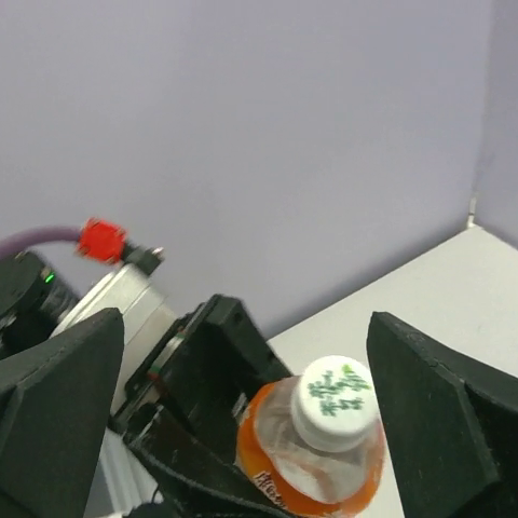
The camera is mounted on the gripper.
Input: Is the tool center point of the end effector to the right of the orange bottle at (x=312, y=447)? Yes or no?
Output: No.
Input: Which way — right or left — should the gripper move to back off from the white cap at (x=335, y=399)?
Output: Left.
